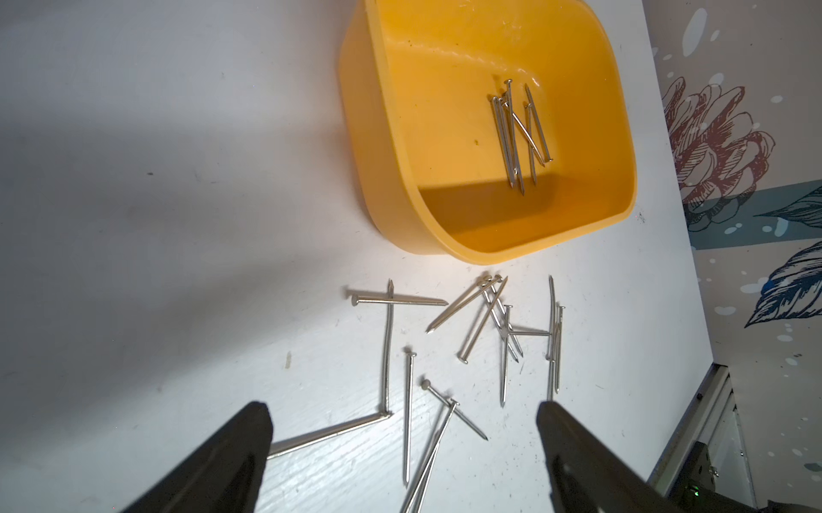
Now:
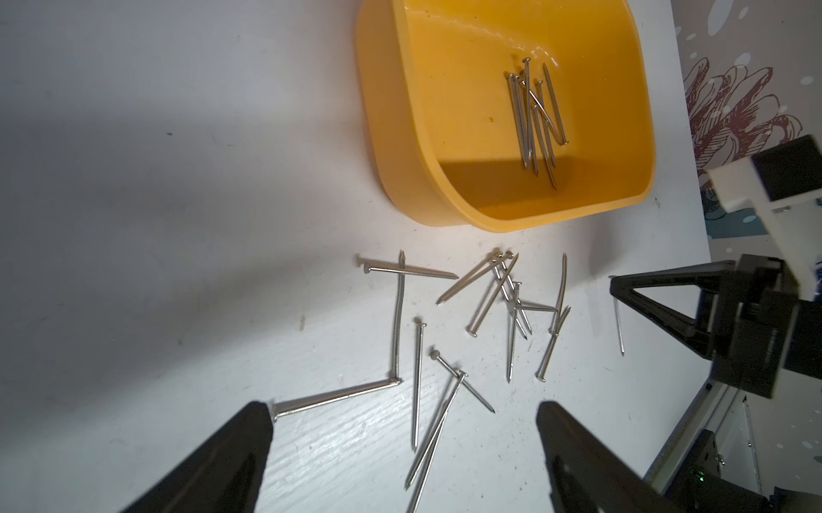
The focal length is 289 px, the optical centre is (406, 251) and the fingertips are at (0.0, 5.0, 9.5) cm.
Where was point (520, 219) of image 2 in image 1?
[505, 251]
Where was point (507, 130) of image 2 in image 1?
[492, 151]
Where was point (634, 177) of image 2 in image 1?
[617, 194]
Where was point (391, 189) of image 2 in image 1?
[377, 217]
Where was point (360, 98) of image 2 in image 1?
[344, 124]
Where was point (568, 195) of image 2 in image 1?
[553, 214]
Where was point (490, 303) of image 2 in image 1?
[481, 328]
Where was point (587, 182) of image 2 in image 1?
[571, 200]
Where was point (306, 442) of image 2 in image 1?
[292, 485]
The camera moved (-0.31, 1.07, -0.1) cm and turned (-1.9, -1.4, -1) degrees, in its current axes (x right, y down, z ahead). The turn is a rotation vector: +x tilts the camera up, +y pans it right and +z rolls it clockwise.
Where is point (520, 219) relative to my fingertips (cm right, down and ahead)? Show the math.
In image 1: (505, 251)
Lens distortion: small, but non-square pixels can throw off triangulation
Estimated depth: about 14.5 cm
Right of the camera = (x - centre x) * depth / focal length = (520 - 406) * 14.5 / 289 = 5.7 cm
Down from the camera = (y - centre y) * depth / focal length = (219 - 251) * 14.5 / 289 = -1.6 cm
Offset = (right, down, depth) - fingertips = (5.7, -1.6, 14.5) - (0.0, 5.0, 9.5) = (5.7, -6.6, 5.0) cm
If I closed now, would that point be between the fingertips? no
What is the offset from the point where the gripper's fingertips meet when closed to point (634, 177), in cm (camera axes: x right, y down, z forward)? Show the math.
In image 1: (617, 194)
Lens distortion: small, but non-square pixels can throw off triangulation
Estimated depth: about 23.9 cm
Right of the camera: about 18.9 cm
Down from the camera: about -5.7 cm
Offset = (right, down, depth) - fingertips = (18.9, -5.7, 23.9) - (0.0, 5.0, 9.5) = (18.9, -10.7, 14.4) cm
If I closed now, would that point be between the fingertips? no
